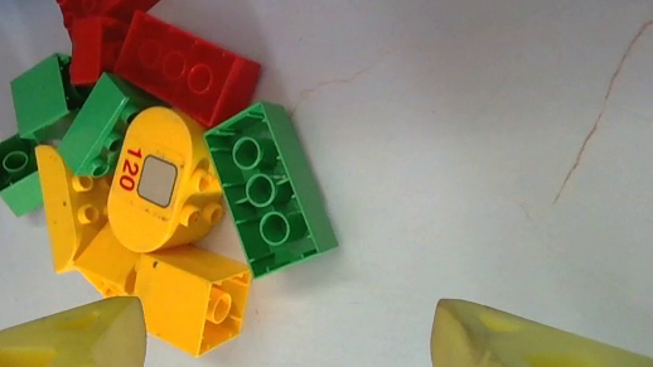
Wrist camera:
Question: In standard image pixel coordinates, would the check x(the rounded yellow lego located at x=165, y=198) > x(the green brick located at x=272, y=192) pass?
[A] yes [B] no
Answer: B

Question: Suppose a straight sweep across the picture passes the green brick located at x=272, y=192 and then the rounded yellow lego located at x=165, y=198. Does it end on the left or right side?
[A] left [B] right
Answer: A

